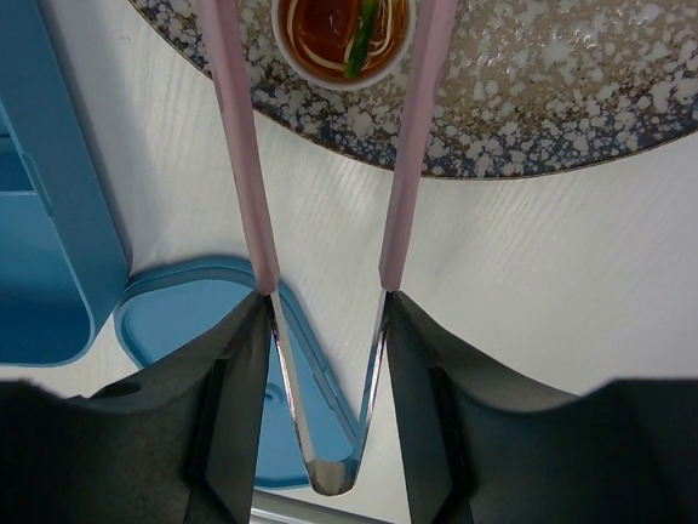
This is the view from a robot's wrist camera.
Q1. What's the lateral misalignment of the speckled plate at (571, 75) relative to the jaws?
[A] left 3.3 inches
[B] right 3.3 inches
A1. [B] right 3.3 inches

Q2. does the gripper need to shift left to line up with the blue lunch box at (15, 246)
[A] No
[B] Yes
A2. [B] Yes

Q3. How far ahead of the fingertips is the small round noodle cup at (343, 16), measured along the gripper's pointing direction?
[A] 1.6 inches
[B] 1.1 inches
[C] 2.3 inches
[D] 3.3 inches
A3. [C] 2.3 inches

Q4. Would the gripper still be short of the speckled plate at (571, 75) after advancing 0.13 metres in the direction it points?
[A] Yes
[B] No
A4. [B] No

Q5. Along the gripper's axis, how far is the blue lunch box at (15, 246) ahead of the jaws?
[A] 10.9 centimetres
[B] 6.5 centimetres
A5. [B] 6.5 centimetres

